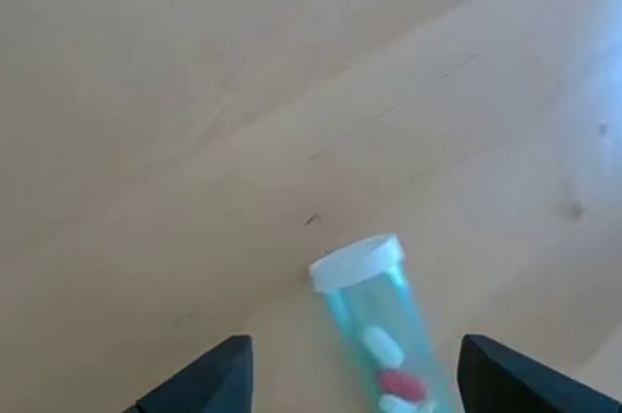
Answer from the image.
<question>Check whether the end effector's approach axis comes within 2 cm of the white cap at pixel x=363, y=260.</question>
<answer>yes</answer>
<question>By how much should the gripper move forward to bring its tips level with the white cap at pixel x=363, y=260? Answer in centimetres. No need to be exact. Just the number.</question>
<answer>5</answer>
